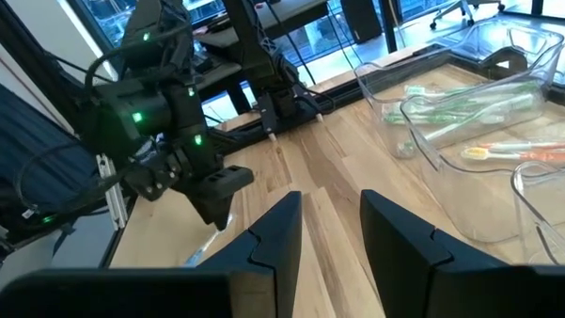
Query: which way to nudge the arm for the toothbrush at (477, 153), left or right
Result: I'd say right.
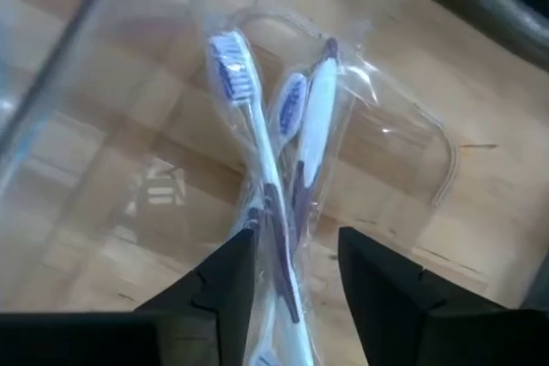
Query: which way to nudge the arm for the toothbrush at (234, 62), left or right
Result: I'd say left.
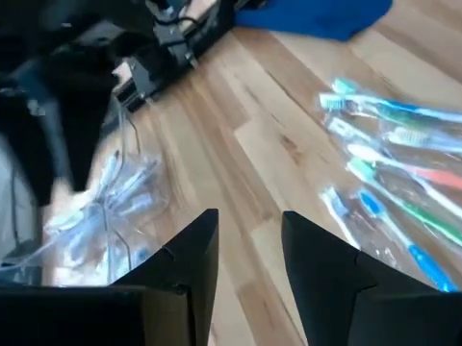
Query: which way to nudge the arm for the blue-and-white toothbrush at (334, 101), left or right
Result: I'd say right.
